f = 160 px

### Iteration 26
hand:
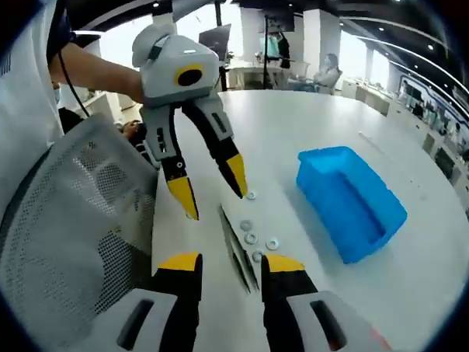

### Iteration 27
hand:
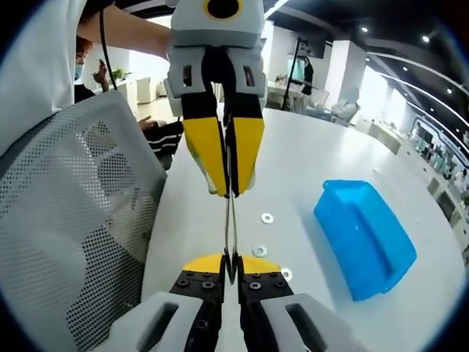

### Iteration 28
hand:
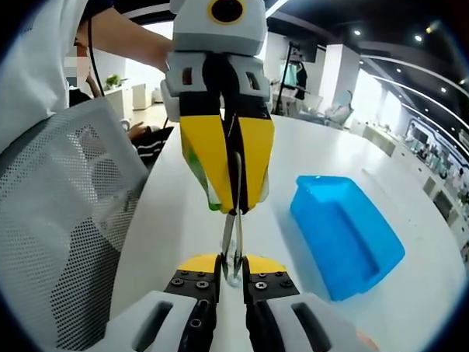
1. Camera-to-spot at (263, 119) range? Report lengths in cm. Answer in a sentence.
Measured from the camera, the spot at (263, 119) is 8.6 cm away.
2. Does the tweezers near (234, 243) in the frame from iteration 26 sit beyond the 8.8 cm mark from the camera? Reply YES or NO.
YES
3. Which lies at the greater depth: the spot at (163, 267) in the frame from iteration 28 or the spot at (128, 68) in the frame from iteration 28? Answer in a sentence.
Looking at the spot at (163, 267) in the frame from iteration 28 and the spot at (128, 68) in the frame from iteration 28, the one further back is the spot at (128, 68) in the frame from iteration 28.
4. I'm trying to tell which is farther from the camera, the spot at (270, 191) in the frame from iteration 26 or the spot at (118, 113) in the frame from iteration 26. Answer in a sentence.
Of the two, the spot at (270, 191) in the frame from iteration 26 and the spot at (118, 113) in the frame from iteration 26, the farther is the spot at (118, 113) in the frame from iteration 26.
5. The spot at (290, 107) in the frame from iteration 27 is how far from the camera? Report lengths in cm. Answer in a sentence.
The z-distance from the camera to the spot at (290, 107) in the frame from iteration 27 is 216.2 cm.
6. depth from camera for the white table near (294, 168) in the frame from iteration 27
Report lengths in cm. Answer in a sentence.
The estimated depth of the white table near (294, 168) in the frame from iteration 27 from the camera is 31.1 cm.
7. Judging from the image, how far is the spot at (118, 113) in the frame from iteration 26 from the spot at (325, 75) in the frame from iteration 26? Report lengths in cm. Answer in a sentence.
The Euclidean distance from the spot at (118, 113) in the frame from iteration 26 to the spot at (325, 75) in the frame from iteration 26 measures 371.4 cm.
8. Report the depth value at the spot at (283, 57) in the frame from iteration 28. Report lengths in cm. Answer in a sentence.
In camera coordinates, the spot at (283, 57) in the frame from iteration 28 has a depth of 159.0 cm.
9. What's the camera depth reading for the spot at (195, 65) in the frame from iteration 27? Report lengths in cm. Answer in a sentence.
The spot at (195, 65) in the frame from iteration 27 is at a depth of 10.0 cm.
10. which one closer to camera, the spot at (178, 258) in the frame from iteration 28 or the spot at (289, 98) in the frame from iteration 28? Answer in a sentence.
Of the spot at (178, 258) in the frame from iteration 28 and the spot at (289, 98) in the frame from iteration 28, the lower depth value goes to the spot at (178, 258) in the frame from iteration 28.
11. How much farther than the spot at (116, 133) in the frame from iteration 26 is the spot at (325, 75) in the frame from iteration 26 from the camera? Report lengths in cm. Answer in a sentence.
From the camera, the spot at (325, 75) in the frame from iteration 26 is more distant than the spot at (116, 133) in the frame from iteration 26 by 154.1 cm.
